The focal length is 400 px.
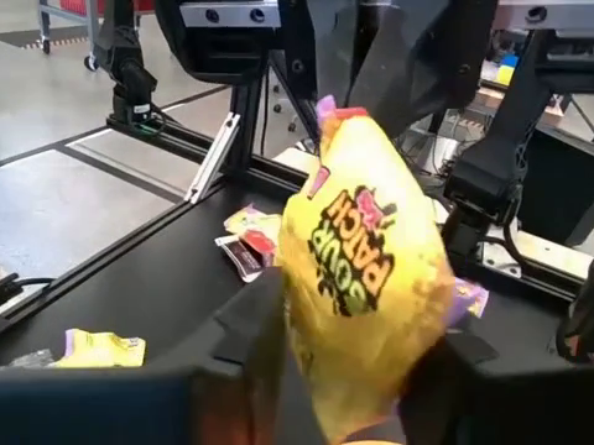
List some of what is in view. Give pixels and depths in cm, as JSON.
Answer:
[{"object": "packet", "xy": [368, 260], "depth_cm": 7.7}]

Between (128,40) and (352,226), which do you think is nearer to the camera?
(352,226)

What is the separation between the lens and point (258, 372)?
0.217 feet

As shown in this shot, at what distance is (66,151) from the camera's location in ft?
7.321

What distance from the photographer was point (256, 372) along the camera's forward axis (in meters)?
0.065

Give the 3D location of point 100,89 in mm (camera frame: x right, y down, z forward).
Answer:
(-1541, -1044, 3093)

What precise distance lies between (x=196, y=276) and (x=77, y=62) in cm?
386.9

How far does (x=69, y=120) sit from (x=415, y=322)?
116.97 inches

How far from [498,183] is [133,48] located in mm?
595

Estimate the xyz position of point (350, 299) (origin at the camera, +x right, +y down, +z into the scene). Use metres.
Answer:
(0.011, 0.015, 0.080)

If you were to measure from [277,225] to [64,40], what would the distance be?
169.92 inches

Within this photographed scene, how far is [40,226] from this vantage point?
1.675m

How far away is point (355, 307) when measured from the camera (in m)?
0.079

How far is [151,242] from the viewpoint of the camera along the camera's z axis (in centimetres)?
48.5

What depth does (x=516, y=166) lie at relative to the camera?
1.573 feet

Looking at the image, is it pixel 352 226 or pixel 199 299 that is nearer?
pixel 352 226

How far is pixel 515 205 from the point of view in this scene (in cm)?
50.1

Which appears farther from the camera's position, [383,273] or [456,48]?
[456,48]
